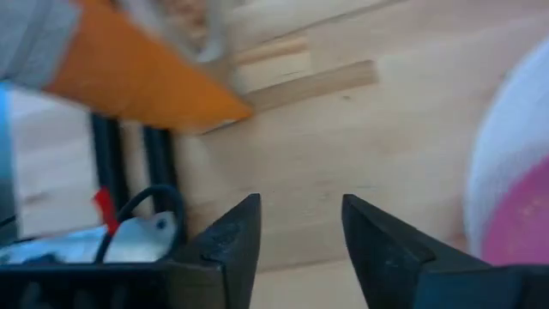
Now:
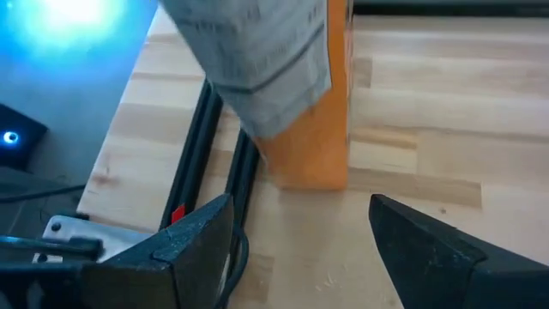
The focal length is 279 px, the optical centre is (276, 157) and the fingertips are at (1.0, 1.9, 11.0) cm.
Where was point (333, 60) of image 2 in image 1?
out of view
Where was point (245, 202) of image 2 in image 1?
[169, 164]
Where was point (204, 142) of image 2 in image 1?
[109, 130]
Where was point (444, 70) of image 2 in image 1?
out of view
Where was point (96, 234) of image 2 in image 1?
[50, 248]
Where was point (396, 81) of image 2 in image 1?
out of view
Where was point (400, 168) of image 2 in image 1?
[297, 74]
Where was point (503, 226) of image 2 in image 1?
[401, 90]
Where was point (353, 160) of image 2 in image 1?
[253, 83]
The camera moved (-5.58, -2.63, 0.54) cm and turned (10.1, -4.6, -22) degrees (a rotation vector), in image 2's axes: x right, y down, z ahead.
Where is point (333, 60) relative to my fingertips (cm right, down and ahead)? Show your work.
In image 1: out of view, so can't triangulate
Estimated depth ≈ 13.9 cm
Right of the camera = (x - centre x) · depth / focal length = (333 - 276) · 13.9 / 279 = 2.8 cm
Down from the camera = (y - centre y) · depth / focal length = (60 - 157) · 13.9 / 279 = -4.8 cm
Offset = (right, down, depth) - fingertips = (2.8, -4.8, 13.9) - (1.0, 1.9, 11.0) = (1.8, -6.7, 2.9) cm
Between the fingers? no
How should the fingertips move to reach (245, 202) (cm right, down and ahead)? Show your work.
In image 1: (169, 164)
Lens distortion: small
Corrected for the turn = (169, 164) rotated by (-10.1, 4.6, 22) degrees = (189, 176)
Disparity in x = 189 - 245 = -56 px
Pixels from centre = 189 - 276 = -87 px
Depth = (focal length · move right - pixels from centre · move ahead) / disparity = (279 · (-5.58) - (-87) · 0.54) / (-56) = (-1556.82 - (-46.98)) / (-56) = -1509.84 / (-56) = 27.0 cm
Right of the camera = (x - centre x) · depth / focal length = (245 - 276) · 27.0 / 279 = -3.0 cm
Down from the camera = (y - centre y) · depth / focal length = (202 - 157) · 27.0 / 279 = 4.4 cm
Offset = (right, down, depth) - fingertips = (-3.0, 4.4, 27.0) - (1.0, 1.9, 11.0) = (-4.0, 2.5, 16.0) cm
Between the fingers? no
